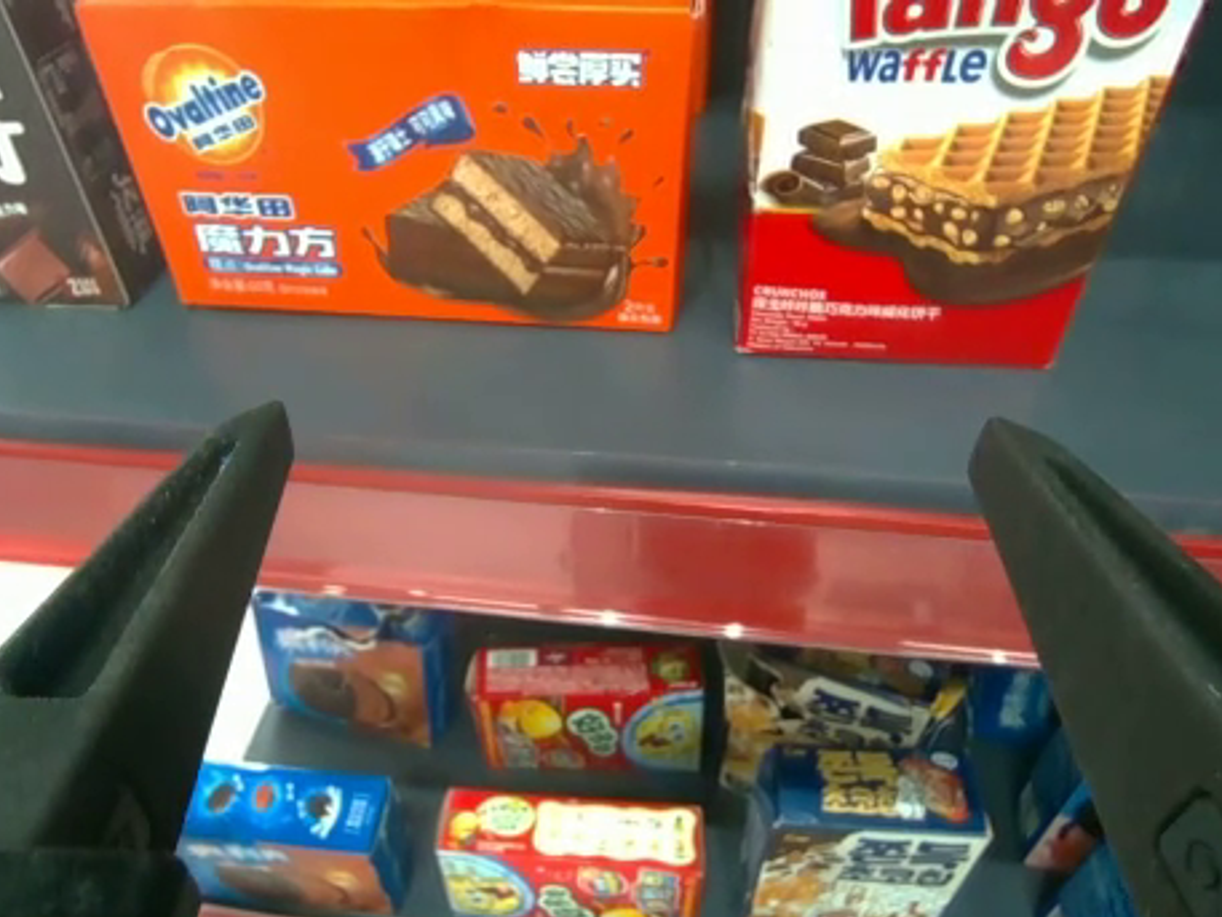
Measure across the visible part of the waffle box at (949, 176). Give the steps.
Physical size ≈ 9.8 cm
Endpoints: (751, 168), (1130, 184)
Size in the image = √((1130 - 751)² + (184 - 168)²) = 379 px
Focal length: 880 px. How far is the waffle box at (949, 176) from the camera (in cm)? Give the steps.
Depth = focal length × physical size / size in the image = 880 × 9.8 / 379 = 22.8 cm
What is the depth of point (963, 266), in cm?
24.8
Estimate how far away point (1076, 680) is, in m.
0.10
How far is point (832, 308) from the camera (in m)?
0.26
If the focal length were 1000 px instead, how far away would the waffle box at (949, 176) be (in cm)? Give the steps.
Depth = focal length × physical size / size in the image = 1000 × 9.8 / 379 = 25.9 cm
